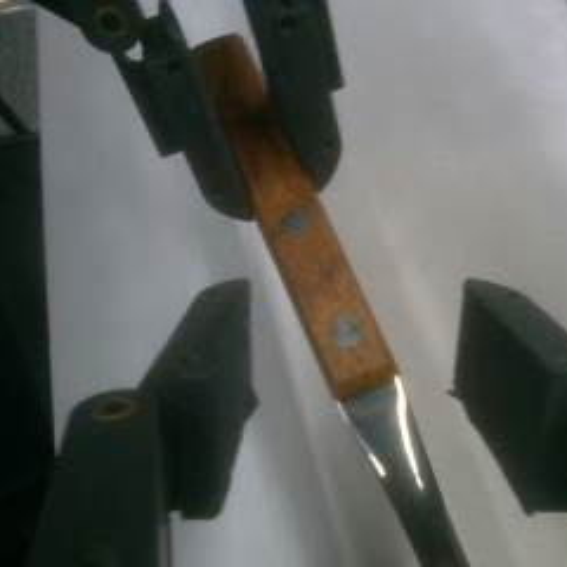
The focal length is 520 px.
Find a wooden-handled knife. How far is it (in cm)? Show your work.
Position in the image: (355, 360)
Opposite edges: (301, 319), (360, 293)
Apparent size = √((360 − 301)² + (319 − 293)²) = 64 px
True size ≈ 1.2 cm
Depth = focal length × true size / apparent size = 520 × 1.2 / 64 = 9.8 cm
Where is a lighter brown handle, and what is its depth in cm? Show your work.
Position in the image: (303, 244)
Opposite edges: (260, 228), (320, 201)
Apparent size = √((320 − 260)² + (228 − 201)²) = 66 px
True size ≈ 1.4 cm
Depth = focal length × true size / apparent size = 520 × 1.4 / 66 = 11.0 cm
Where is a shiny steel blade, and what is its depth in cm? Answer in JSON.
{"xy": [376, 412], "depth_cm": 9.5}
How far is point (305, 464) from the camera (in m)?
0.135
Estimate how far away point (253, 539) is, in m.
0.127
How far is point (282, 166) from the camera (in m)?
0.112
